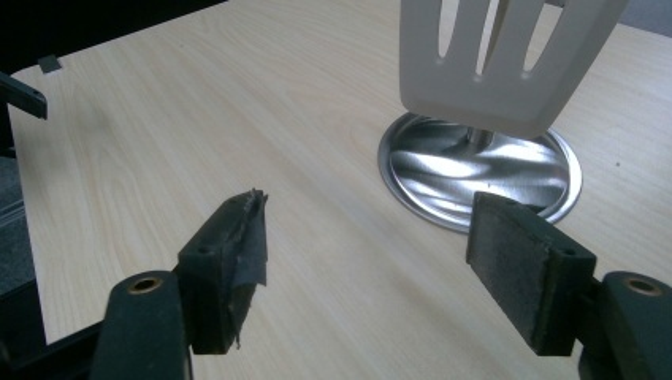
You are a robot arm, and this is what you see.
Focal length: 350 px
Which has the larger depth value, pixel x=236, y=361 or the spatula blade near x=507, y=54?
Pixel x=236, y=361.

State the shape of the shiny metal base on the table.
Round, like a disc

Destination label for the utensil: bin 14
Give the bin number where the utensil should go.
Bin 14

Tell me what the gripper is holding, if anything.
The gripper is open and isn't holding anything.

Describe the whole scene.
A gripper's two black fingers are open above a light wood-grain tabletop. A grey slotted spatula head hangs over a shiny round metal base on the right side. Dark areas are visible beyond the table's edge on the left.

Please give distance of pixel x=236, y=361 from the spatula blade near x=507, y=54.
Approximately 0.197 m.

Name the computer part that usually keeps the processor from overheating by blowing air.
The cooling fan

Please compute the straight-line distance between pixel x=617, y=121 and pixel x=225, y=273.
Approximately 0.349 m.

